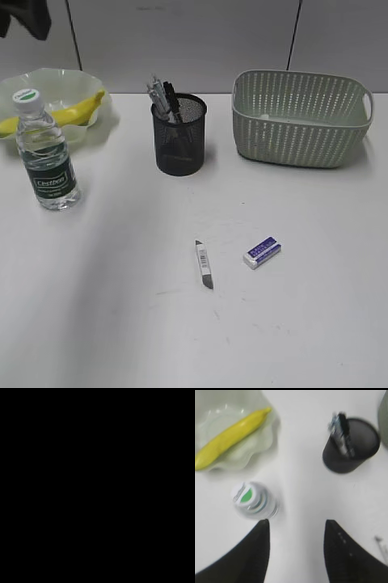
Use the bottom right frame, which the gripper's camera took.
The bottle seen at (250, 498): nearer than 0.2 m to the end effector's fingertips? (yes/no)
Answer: yes
